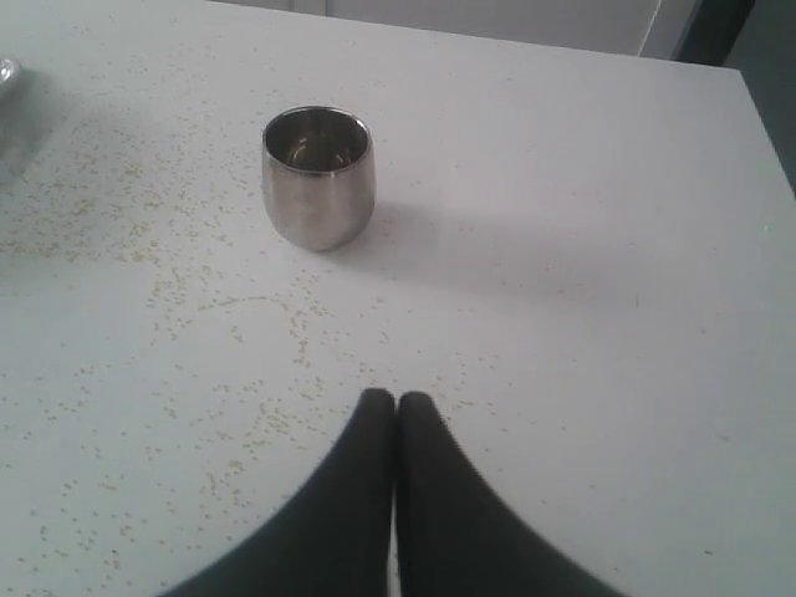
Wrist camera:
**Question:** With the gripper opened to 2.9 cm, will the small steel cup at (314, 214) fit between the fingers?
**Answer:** no

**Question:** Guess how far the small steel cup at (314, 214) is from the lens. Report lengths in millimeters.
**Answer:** It's 381 mm away.

